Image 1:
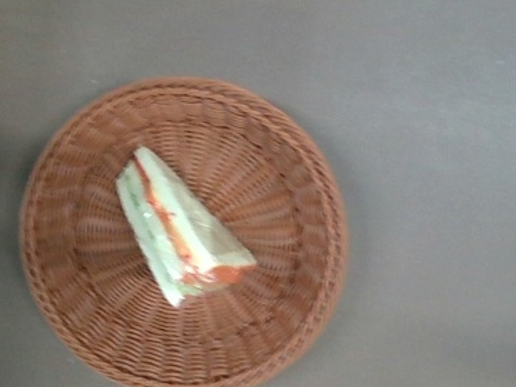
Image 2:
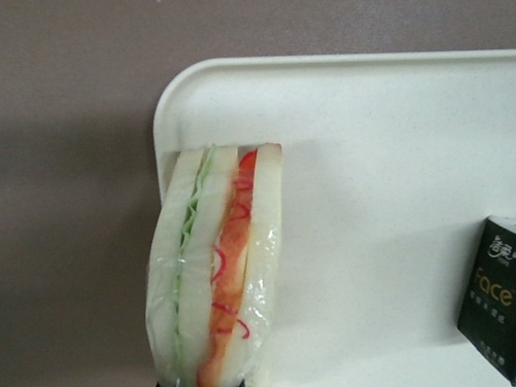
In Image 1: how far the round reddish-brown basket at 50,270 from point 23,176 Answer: Approx. 10.2 centimetres.
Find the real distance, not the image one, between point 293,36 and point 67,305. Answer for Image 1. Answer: Approx. 32.8 centimetres.
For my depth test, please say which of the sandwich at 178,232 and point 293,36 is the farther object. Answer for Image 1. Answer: Point 293,36.
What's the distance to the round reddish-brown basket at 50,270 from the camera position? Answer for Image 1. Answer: Approx. 48.4 centimetres.
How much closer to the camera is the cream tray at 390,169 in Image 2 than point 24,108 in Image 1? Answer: 29.4 centimetres.
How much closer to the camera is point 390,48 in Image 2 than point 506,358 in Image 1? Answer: 33.7 centimetres.
